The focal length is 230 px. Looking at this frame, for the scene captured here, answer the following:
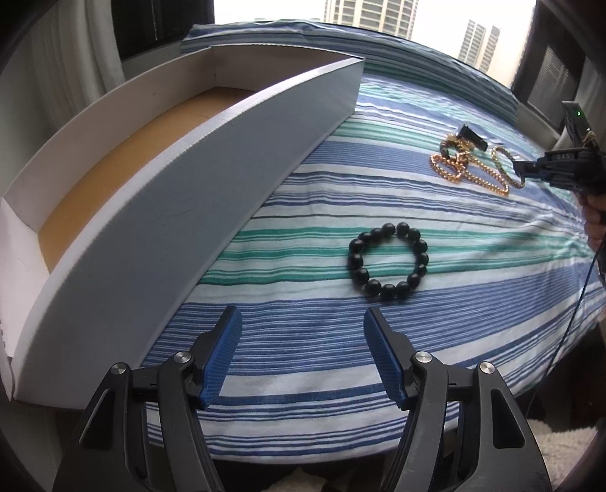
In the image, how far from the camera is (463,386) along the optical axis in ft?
0.20

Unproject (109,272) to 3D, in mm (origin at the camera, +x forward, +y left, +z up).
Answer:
(85, 93, -10)

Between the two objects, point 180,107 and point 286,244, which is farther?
point 180,107

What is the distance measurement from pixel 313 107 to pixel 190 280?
195 millimetres

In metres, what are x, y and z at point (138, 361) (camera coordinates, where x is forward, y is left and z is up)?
(0.125, 0.118, -0.081)

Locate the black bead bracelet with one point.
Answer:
(388, 261)

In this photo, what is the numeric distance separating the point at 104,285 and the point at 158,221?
0.146ft

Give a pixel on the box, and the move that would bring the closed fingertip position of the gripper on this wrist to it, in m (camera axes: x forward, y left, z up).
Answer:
[196,196], offset (-0.004, 0.062, 0.067)

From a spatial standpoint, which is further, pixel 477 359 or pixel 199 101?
pixel 199 101

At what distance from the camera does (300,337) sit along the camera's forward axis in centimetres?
15.2

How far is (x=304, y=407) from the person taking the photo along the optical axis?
4.98 inches

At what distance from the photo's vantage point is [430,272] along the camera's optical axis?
0.605 feet

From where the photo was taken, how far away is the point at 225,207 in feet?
0.53

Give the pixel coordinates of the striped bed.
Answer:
(417, 340)

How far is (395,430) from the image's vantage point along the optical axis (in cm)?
11.7

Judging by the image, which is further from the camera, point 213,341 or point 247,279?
point 247,279

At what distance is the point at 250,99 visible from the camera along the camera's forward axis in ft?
0.43

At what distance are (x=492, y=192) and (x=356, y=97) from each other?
26.0 centimetres

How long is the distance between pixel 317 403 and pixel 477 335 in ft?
0.49

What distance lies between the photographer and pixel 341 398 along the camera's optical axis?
0.427 ft
